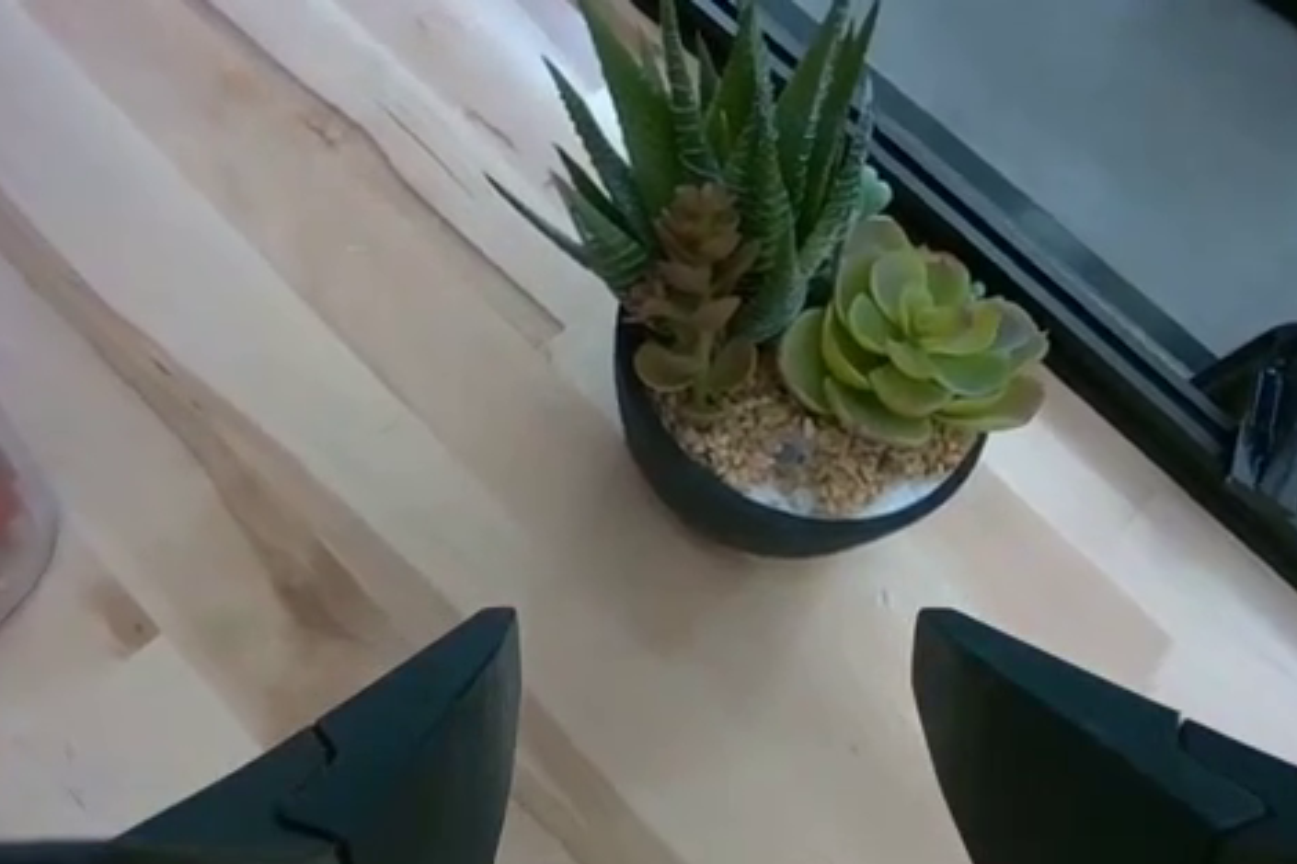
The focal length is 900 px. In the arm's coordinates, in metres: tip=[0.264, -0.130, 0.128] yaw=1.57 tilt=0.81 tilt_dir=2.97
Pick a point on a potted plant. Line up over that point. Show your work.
Potted plant: pixel (820, 357)
Where the gripper would land: (603, 792)
Error right in the picture ≈ 0.042 m
Error up in the picture ≈ 0.094 m
Picture right, in the arm's axes = (cos(yaw), sin(yaw)) = (cos(1.57), sin(1.57)) = (0.001, 1.000)
Picture up, in the arm's axes = (-sin(yaw), cos(yaw)) = (-1.000, 0.001)
Move = error right · picture right + error up · picture up = 0.042 · (0.001, 1.000) + 0.094 · (-1.000, 0.001) = (-0.094, 0.042) m
New position = tip + move = (0.264, -0.130) + (-0.094, 0.042) = (0.170, -0.088) m
Length of the move = √((-0.094)² + 0.042²) = 0.103 m
Lined up to begin with (within 0.02 m)? 0.103 ≥ 0.02, so no
